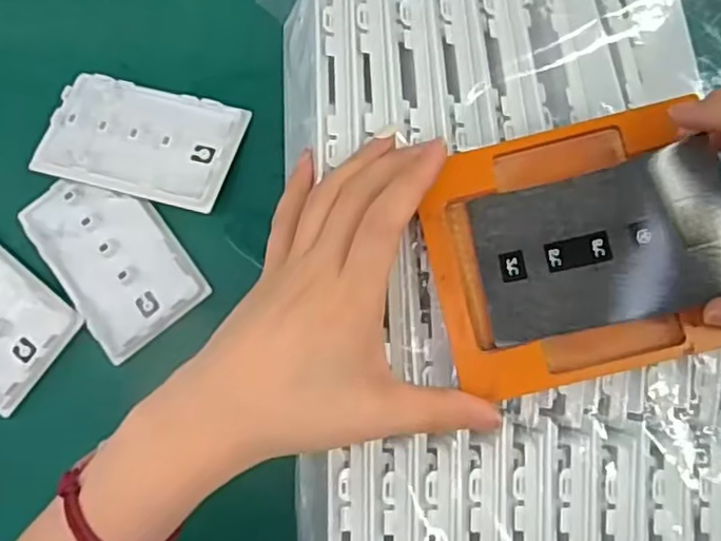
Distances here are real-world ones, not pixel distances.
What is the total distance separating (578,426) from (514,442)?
28mm

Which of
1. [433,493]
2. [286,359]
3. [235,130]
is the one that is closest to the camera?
[286,359]

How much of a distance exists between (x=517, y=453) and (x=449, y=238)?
97 millimetres

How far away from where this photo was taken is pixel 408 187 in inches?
10.23

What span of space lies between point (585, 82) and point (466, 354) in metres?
0.144

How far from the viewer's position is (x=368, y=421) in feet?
0.871

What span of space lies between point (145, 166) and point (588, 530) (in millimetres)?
283

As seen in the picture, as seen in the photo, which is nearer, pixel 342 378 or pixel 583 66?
pixel 342 378

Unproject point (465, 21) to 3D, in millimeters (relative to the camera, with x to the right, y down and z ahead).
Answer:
(51, -120, 305)

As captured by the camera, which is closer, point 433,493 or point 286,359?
point 286,359

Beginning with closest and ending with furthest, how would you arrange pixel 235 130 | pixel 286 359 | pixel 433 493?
1. pixel 286 359
2. pixel 433 493
3. pixel 235 130

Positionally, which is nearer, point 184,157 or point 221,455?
point 221,455

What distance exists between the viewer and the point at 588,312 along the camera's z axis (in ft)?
0.898

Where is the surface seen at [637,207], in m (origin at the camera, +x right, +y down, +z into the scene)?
(0.118, -0.027, 0.269)

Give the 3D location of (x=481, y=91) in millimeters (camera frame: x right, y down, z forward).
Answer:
(58, -85, 303)

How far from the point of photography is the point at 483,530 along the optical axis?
0.283 m

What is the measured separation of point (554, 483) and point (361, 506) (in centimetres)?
8.3

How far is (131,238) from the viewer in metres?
0.383

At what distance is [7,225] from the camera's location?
1.300ft

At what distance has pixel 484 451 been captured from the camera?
0.942 ft

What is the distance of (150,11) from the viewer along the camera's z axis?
0.380 metres

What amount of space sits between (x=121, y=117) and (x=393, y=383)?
225 mm

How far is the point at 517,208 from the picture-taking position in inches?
11.29
